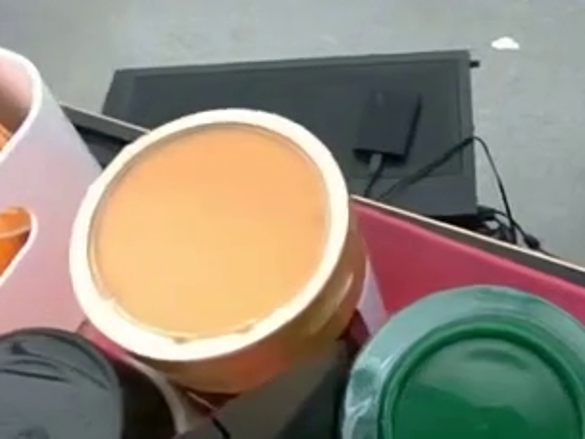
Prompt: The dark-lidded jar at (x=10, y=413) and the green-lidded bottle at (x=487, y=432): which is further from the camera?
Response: the dark-lidded jar

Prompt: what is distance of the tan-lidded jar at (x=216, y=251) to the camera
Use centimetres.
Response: 13.0 cm

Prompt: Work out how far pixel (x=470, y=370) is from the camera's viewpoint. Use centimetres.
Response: 8.7 cm

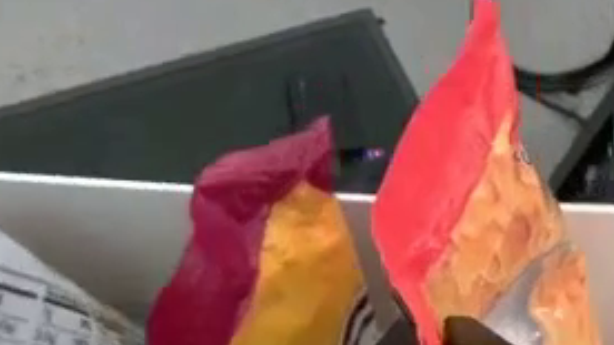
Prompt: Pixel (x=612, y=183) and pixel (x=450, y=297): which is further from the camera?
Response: pixel (x=612, y=183)

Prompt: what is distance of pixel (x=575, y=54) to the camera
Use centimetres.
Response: 133.0 cm

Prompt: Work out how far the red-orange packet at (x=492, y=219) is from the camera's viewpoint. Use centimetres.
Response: 11.4 cm

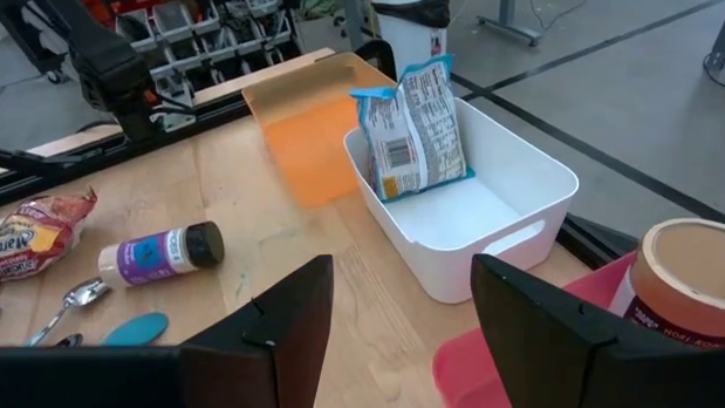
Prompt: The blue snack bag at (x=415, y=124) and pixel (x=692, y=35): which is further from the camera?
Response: pixel (x=692, y=35)

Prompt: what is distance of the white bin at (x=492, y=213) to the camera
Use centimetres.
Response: 38.3 cm

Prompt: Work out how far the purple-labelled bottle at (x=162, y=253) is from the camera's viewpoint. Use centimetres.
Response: 37.0 cm

